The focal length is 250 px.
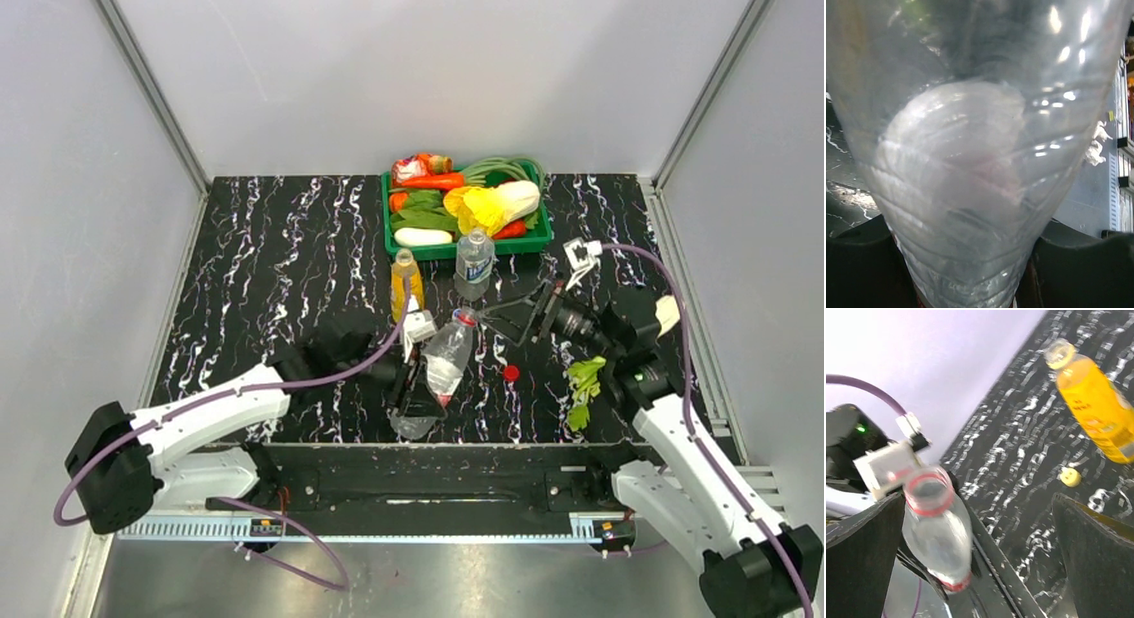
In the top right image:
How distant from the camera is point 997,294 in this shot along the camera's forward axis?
0.07m

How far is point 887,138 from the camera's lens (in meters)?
0.06

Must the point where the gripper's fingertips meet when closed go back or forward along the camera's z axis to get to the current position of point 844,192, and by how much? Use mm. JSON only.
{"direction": "forward", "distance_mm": 106}

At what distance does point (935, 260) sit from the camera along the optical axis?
0.203 feet

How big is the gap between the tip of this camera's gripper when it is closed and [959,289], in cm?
8.6

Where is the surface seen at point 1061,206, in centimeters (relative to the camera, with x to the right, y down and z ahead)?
(15.5, 10.1, 48.0)

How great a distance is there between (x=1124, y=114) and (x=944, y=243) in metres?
0.84

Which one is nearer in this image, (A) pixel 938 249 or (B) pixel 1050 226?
(A) pixel 938 249

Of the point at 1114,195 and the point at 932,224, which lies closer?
the point at 932,224

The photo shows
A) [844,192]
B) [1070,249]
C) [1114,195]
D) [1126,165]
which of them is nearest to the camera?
[1070,249]

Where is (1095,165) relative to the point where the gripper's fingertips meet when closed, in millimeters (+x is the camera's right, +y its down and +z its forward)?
(269, 6, 425)

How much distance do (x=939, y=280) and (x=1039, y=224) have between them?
3.0cm

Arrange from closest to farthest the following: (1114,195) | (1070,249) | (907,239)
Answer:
(1070,249)
(907,239)
(1114,195)

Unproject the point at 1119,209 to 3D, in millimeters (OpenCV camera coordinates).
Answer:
(345, 138, 627)

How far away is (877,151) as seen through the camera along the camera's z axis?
0.06m

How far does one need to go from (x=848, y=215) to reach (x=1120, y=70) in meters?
0.87

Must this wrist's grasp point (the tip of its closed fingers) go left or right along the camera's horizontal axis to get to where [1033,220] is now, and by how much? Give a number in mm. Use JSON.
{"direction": "right", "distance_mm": 22}

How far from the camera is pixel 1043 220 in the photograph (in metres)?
0.07

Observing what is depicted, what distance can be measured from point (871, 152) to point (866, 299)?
0.03m

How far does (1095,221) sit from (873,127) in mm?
582

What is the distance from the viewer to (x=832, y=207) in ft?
0.81

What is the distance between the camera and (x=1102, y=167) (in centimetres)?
61.4

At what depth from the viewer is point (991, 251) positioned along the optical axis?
0.06m

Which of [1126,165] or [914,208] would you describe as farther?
[1126,165]

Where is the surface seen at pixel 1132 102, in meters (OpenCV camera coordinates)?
(1.829, -0.620, 3.058)

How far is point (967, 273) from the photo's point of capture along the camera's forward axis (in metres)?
0.06
